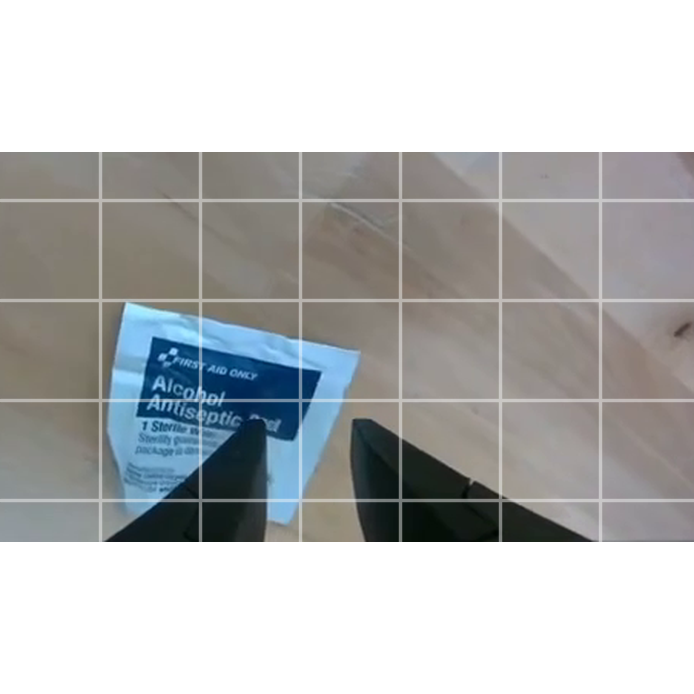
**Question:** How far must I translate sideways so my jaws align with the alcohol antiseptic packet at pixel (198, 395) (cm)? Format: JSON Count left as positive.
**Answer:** {"left_cm": 2.8}

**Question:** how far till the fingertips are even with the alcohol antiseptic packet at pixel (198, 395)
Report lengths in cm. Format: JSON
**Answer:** {"estimate_cm": 1.2}

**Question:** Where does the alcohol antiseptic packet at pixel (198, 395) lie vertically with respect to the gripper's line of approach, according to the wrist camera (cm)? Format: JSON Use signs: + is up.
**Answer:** {"up_cm": 0.7}

